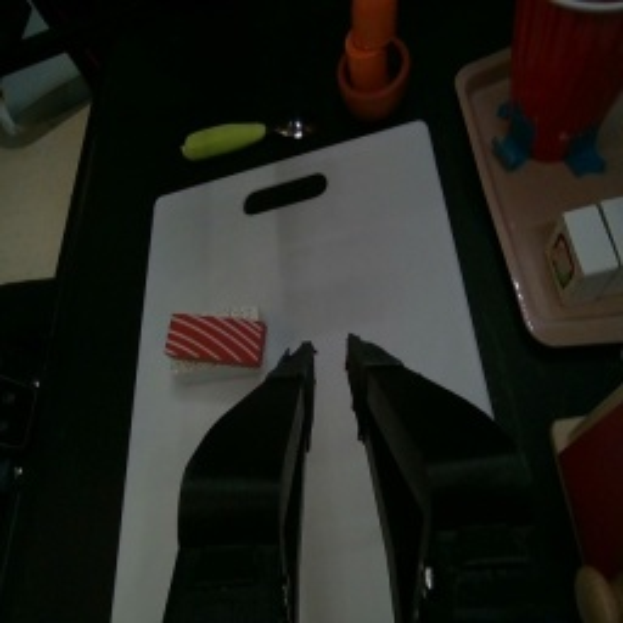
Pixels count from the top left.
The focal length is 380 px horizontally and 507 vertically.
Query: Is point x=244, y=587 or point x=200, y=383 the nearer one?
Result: It looks like point x=244, y=587 is nearer.
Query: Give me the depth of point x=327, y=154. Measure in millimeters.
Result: I'd say 372 mm.
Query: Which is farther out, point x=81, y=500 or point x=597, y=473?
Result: Probably point x=81, y=500.
